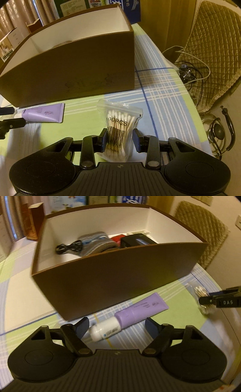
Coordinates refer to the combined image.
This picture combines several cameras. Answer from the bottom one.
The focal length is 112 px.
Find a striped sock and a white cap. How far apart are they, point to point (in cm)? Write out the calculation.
Striped sock: at (96, 242), depth: about 24.1 cm
White cap: at (106, 328), depth: about 15.7 cm
Offset in the image plane: about 17.1 cm
Depth offset = 24.1 - 15.7 = 8.4 cm
Total distance = sqrt(offset in the image plane^2 + depth offset^2) = sqrt(17.1^2 + 8.4^2) = 19.1 cm
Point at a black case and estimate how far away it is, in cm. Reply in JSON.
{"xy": [137, 240], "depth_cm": 26.0}
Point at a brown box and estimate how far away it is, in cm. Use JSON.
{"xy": [120, 280], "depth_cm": 15.1}
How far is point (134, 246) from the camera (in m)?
0.11
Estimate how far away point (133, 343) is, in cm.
17.0
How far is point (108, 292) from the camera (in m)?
0.16
